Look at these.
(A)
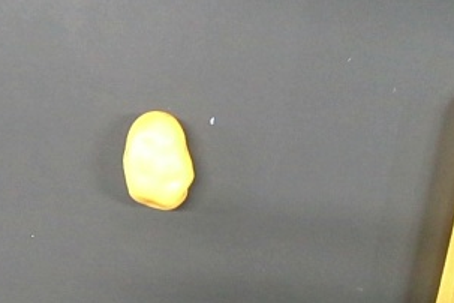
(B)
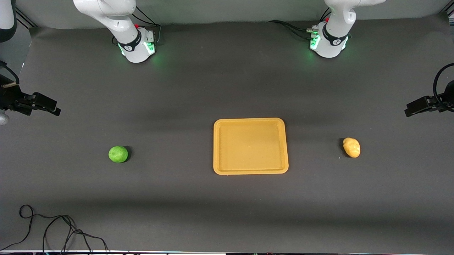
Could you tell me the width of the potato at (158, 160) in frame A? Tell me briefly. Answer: About 6.6 centimetres across.
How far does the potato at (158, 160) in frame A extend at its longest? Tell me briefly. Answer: Around 9.7 centimetres, longest side.
